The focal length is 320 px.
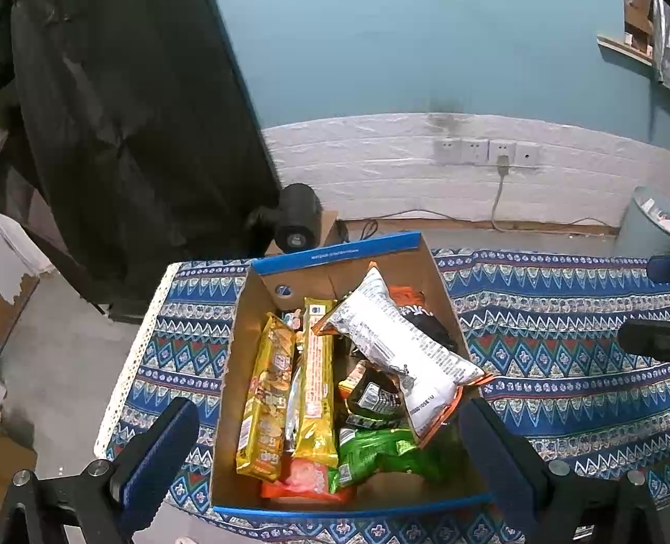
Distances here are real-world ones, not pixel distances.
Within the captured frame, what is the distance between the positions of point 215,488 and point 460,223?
105.5 cm

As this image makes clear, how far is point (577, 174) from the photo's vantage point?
2.614ft

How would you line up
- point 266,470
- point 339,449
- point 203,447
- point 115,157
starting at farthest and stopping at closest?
point 115,157 → point 203,447 → point 339,449 → point 266,470

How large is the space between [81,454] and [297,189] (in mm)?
1207

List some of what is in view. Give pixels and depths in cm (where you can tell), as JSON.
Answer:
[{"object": "blue-rimmed cardboard box", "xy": [236, 363], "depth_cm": 31.2}, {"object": "pale waste bin", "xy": [654, 222]}, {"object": "green pack", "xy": [382, 451], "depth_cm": 25.1}, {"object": "orange pack", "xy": [304, 483], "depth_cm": 26.0}, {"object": "blue patterned cloth", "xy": [565, 352], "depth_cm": 34.1}, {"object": "white bag", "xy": [398, 342], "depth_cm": 23.2}]

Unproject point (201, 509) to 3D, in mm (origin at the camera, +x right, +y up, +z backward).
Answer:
(-160, -279, -281)

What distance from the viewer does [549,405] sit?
29.6 cm

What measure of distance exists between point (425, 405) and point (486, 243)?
2.977 ft

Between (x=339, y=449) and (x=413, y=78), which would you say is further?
(x=413, y=78)

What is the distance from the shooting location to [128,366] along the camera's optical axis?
0.440m

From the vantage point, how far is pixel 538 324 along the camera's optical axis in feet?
1.225

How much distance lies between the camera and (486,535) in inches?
8.22

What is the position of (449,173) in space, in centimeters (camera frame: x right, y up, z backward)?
(35.3, 31.2, -92.6)

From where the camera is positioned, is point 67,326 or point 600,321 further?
point 67,326

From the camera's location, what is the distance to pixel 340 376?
35.8 cm

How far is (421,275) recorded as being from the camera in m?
0.426

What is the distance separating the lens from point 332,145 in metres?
0.923

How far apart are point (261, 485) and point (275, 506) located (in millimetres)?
30
